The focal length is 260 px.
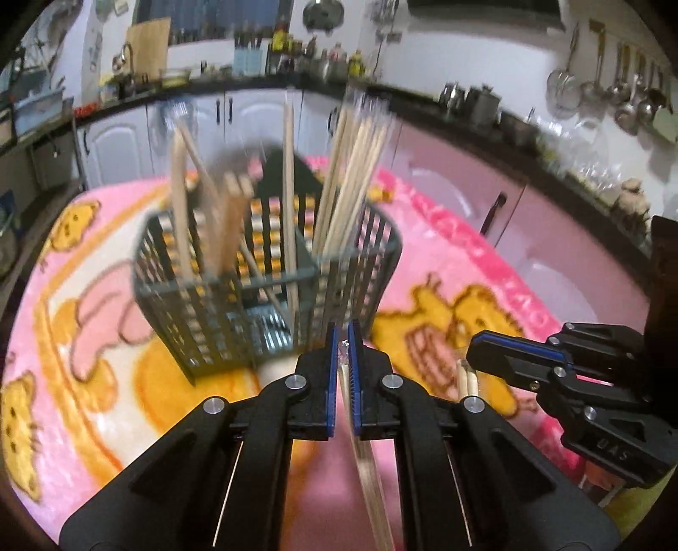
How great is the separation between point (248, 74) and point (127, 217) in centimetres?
154.4

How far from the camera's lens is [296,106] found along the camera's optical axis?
116.9cm

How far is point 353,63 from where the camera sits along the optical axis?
4.235 feet

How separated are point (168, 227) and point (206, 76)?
1572 millimetres

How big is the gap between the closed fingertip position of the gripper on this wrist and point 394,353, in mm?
129

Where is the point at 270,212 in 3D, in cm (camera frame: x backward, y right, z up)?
(-20.1, -5.4, 4.5)

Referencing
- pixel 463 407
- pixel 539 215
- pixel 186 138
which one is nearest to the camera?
pixel 463 407

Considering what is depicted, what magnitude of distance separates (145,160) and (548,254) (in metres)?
1.592

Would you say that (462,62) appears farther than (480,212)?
Yes

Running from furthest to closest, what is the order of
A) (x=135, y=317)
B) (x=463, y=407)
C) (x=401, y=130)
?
(x=401, y=130), (x=135, y=317), (x=463, y=407)

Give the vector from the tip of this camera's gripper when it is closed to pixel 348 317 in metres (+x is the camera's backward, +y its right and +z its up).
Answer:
(-0.086, 0.008, -0.005)

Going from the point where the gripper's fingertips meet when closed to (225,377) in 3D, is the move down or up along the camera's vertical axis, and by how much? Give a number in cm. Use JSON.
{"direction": "down", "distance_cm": 5.6}

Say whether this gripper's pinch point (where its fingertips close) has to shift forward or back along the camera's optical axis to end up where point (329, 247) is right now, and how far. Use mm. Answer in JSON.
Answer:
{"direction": "forward", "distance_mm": 85}

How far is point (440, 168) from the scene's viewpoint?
55.0 cm

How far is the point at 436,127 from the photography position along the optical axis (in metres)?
0.504

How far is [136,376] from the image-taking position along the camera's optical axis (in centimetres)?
16.8

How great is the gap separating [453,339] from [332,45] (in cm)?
200.1

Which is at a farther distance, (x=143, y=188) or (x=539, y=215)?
(x=143, y=188)

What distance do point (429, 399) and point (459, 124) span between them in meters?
0.550

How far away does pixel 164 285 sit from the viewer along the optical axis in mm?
123

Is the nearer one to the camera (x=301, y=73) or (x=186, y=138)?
(x=186, y=138)

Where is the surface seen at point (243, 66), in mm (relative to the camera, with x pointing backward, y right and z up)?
(-1240, -623, 1331)

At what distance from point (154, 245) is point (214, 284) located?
7.6 centimetres

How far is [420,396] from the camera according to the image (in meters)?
0.070

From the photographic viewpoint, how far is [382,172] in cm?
60.2

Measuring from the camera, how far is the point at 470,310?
29.5 centimetres

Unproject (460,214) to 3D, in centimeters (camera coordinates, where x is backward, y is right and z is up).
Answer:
(-52.7, 27.0, 12.2)
